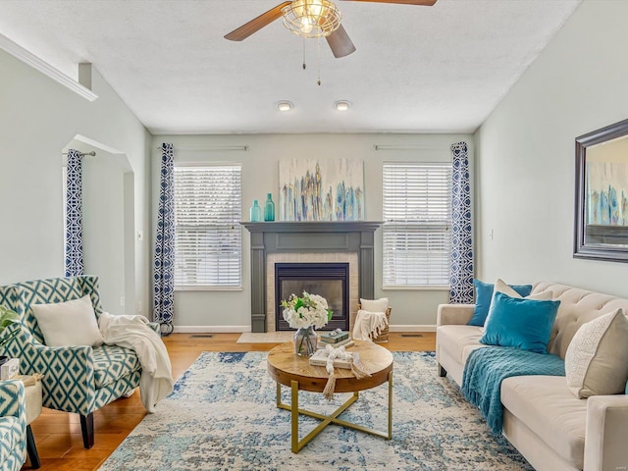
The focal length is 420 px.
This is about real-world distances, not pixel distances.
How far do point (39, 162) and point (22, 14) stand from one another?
111 cm

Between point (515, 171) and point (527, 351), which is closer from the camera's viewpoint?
point (527, 351)

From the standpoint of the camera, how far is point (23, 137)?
315 centimetres

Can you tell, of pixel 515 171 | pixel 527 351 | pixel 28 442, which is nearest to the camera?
pixel 28 442

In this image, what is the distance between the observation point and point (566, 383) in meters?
2.26

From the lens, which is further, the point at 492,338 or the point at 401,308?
the point at 401,308

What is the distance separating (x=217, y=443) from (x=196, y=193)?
357 centimetres

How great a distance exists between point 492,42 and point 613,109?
4.09ft

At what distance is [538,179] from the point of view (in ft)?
12.7

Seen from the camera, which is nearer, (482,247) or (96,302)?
(96,302)

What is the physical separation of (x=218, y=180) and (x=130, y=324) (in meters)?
2.69

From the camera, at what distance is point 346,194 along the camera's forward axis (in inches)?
212

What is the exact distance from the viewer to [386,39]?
3.66m

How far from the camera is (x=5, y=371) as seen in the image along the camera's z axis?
231cm

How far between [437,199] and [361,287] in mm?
1539

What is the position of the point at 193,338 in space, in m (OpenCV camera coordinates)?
(-1.49, 1.27, 5.21)

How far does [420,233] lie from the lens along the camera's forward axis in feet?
18.1

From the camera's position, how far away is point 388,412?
2.81m

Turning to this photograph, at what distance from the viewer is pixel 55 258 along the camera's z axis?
355 cm

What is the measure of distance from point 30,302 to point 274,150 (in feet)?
10.9

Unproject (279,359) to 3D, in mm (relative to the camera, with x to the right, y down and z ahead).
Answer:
(-231, 824, 2791)

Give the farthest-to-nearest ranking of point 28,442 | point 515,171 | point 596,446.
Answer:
point 515,171, point 28,442, point 596,446

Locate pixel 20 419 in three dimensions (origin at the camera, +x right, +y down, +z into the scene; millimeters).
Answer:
(-1389, 869, 1985)
